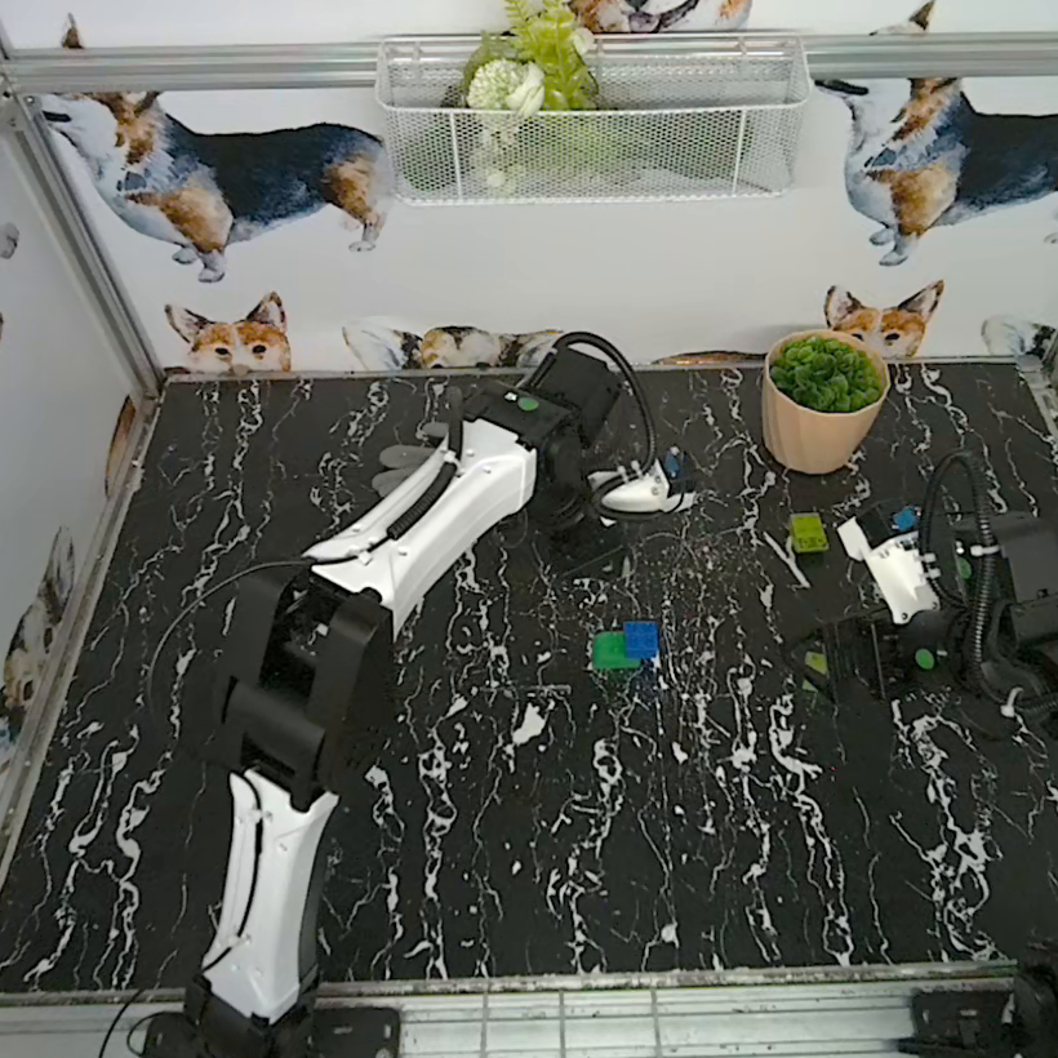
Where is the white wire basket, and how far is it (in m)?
(676, 112), 0.860 m
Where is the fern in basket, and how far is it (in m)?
(534, 87), 0.834 m
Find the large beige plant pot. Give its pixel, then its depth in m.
(825, 390), 1.067 m
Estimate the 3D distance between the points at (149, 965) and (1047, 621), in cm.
75.7
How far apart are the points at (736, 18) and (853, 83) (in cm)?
14.7
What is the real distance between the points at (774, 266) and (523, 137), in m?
0.435
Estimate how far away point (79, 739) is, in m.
0.930
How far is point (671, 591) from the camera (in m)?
1.033
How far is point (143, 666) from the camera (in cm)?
98.1
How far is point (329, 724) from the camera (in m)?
0.536
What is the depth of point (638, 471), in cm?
82.4
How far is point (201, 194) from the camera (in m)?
1.080
